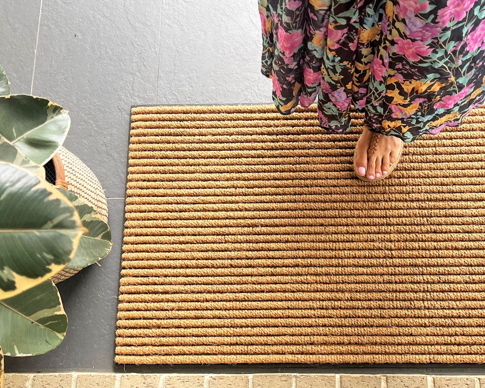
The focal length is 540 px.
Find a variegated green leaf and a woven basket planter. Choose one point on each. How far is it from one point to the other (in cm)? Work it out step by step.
Variegated green leaf: pixel (92, 237), depth ≈ 95.2 cm
Woven basket planter: pixel (76, 185), depth ≈ 112.1 cm
Offset in the image plane ≈ 12.4 cm
Depth offset = 112.1 − 95.2 = 16.9 cm
Total distance = √(offset in the image plane² + depth offset²) = √(12.4² + 16.9²) = 21.0 cm
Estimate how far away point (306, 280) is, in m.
1.30
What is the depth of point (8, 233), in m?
0.65
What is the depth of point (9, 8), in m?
1.53
